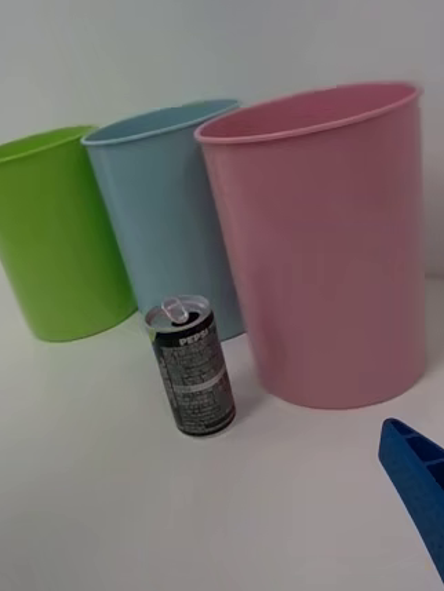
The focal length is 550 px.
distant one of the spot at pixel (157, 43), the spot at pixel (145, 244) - The spot at pixel (157, 43)
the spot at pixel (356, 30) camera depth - 510 millimeters
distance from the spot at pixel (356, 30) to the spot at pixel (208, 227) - 229 millimeters
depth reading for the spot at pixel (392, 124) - 350 millimeters
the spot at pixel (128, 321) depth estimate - 653 millimeters
